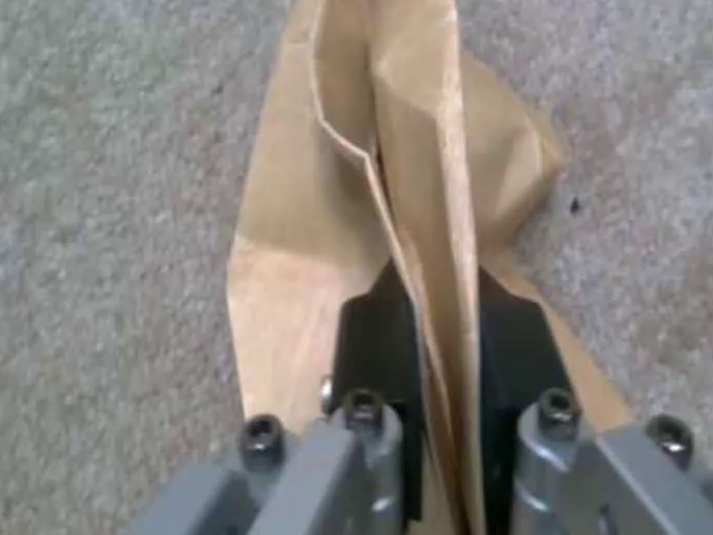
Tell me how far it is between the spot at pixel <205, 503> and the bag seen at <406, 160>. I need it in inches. 3
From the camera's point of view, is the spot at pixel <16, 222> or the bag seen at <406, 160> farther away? spot at pixel <16, 222>
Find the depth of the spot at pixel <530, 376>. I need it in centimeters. 10
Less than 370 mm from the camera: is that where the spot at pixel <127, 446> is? Yes
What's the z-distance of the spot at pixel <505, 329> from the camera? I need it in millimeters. 106
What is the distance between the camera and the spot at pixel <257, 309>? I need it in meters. 0.15
